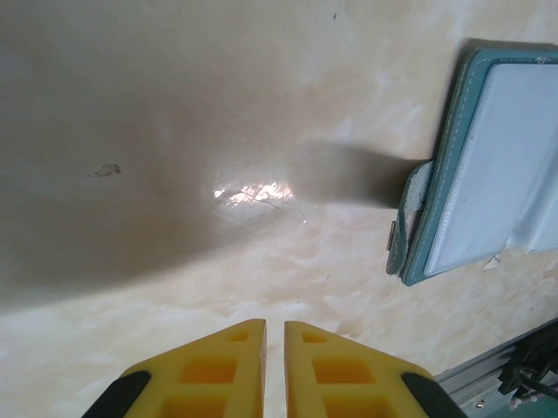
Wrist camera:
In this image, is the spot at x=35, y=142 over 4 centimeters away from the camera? Yep.
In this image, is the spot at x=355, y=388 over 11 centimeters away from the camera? Nope.
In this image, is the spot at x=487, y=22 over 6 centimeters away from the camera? Yep.
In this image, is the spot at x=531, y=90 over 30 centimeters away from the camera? Nope.
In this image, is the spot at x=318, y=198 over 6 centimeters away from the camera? Yep.
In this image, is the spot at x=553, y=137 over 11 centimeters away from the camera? Yep.
